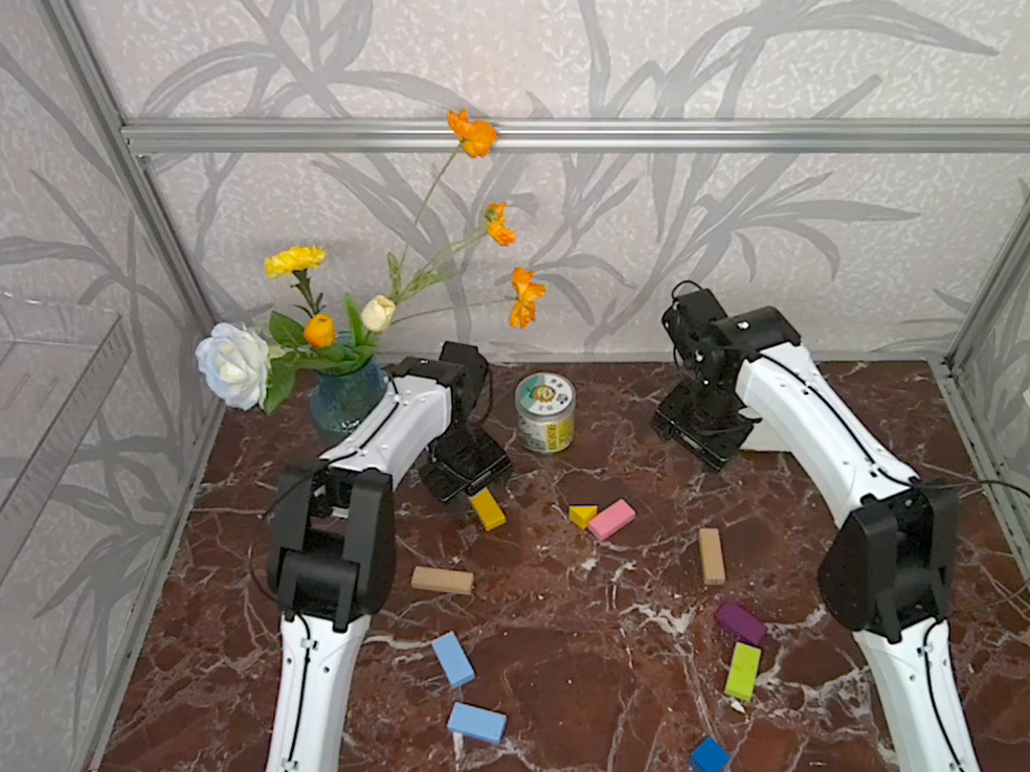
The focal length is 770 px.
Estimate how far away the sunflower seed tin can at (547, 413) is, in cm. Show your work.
Real span ≈ 12.3 cm
Edges: (547, 370), (547, 456)
Span in pixels = 456 − 370 = 86 px
Depth = focal length × real span / span in pixels = 770 × 12.3 / 86 = 110.1 cm
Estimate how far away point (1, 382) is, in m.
0.785
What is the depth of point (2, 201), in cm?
78.9
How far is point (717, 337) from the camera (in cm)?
73.9
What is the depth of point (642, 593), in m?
0.977
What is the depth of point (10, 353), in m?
0.801
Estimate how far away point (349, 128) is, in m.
0.964
